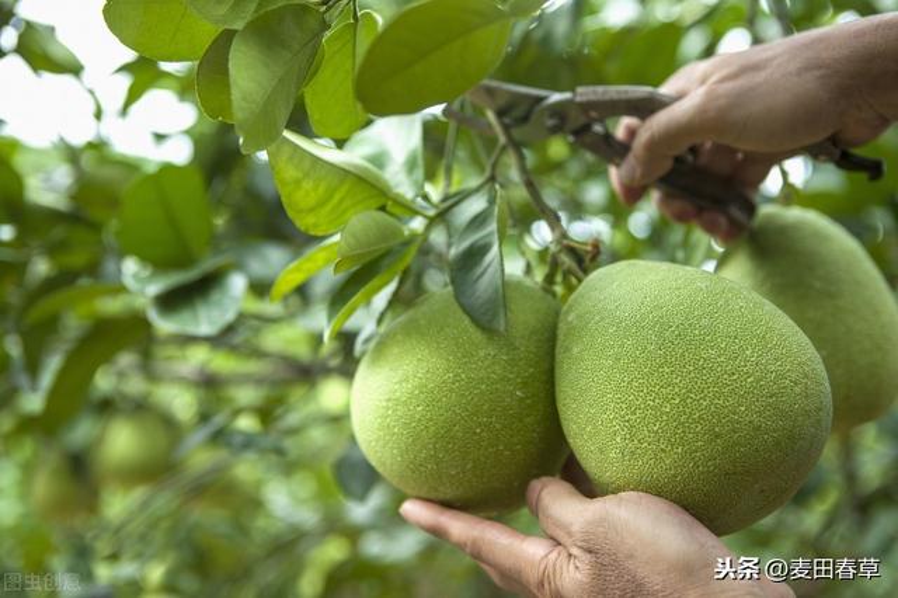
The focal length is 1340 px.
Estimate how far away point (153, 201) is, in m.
0.780
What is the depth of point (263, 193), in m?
0.930
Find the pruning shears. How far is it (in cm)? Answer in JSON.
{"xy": [602, 143], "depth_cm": 70.5}
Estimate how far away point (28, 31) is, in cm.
87.2
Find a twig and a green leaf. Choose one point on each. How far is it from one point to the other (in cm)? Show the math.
Twig: pixel (539, 201), depth ≈ 66.3 cm
Green leaf: pixel (480, 266), depth ≈ 61.5 cm
Difference across the image ≈ 4.5 cm
Depth difference = 66.3 - 61.5 = 4.8 cm
Distance = √(difference across the image² + depth difference²) = √(4.5² + 4.8²) = 6.6 cm
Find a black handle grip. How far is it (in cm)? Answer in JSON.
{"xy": [678, 178], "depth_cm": 72.0}
